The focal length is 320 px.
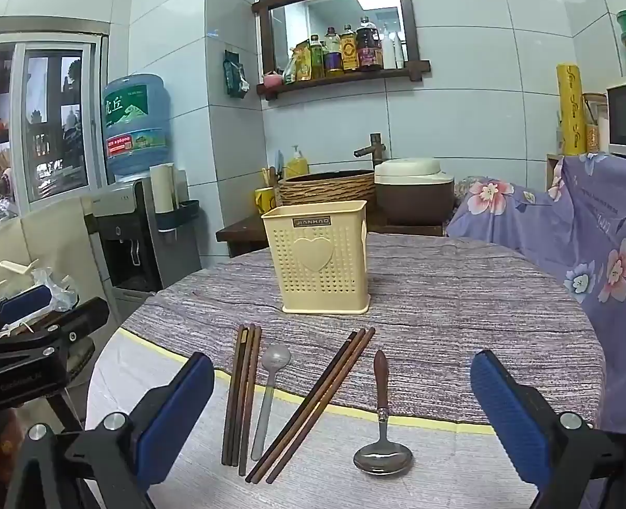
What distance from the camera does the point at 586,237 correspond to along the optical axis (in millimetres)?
687

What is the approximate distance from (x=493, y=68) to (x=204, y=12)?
3.930 feet

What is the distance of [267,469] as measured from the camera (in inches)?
8.76

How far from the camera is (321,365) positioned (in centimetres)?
35.6

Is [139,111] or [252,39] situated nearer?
[139,111]

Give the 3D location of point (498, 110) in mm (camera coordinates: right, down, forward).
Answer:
(751, -606, 1062)

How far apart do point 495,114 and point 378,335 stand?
1.171 metres

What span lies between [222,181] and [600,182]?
4.292ft

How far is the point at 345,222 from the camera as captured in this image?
0.417 metres

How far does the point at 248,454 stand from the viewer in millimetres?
240

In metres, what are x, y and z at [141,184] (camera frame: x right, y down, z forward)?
(-0.603, -0.245, 0.986)

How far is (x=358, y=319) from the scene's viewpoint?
0.446m

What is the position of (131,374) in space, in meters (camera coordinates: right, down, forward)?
(-0.256, 0.162, 0.369)

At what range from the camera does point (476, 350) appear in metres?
0.328

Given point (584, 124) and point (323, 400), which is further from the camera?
point (584, 124)

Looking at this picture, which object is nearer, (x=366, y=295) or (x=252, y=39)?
(x=366, y=295)

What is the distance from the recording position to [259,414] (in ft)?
0.951

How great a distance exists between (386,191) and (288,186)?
342 millimetres

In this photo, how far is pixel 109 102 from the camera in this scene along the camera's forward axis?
0.927m

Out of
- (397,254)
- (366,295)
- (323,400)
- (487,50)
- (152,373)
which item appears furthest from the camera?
(487,50)

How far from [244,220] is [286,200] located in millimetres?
264

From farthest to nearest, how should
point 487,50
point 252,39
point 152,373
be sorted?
1. point 252,39
2. point 487,50
3. point 152,373

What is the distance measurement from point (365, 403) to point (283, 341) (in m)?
0.162
